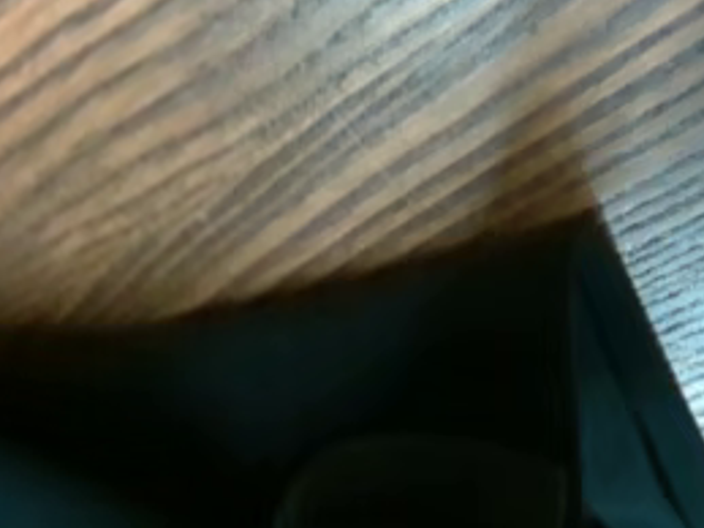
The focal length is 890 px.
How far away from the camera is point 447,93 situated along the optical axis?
132 mm

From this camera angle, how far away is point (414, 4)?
0.415 feet

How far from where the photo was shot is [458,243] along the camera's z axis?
14.6 cm

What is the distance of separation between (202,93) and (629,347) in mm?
82

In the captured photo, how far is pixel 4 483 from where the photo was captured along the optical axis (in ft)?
0.677

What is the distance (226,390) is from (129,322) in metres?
0.024

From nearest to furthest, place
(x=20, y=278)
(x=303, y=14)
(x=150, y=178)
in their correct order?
1. (x=303, y=14)
2. (x=150, y=178)
3. (x=20, y=278)

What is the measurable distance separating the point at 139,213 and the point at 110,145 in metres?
0.014

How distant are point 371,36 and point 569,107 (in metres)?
0.031

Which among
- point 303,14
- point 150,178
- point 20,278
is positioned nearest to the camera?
point 303,14

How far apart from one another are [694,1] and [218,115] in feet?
0.246

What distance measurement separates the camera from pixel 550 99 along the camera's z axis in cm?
12.8

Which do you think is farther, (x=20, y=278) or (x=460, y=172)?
(x=20, y=278)

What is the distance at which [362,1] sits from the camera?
0.422 ft

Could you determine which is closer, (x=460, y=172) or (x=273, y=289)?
(x=460, y=172)

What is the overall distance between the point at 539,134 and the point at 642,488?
0.068m

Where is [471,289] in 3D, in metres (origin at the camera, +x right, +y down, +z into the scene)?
(0.020, 0.004, 0.149)

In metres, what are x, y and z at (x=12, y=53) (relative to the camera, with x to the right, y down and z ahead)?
(-0.057, -0.035, 0.153)

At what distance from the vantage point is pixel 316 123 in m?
0.142

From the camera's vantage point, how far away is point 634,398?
0.149m

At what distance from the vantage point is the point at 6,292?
0.608 feet

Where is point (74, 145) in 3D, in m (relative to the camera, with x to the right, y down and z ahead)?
(-0.049, -0.021, 0.160)
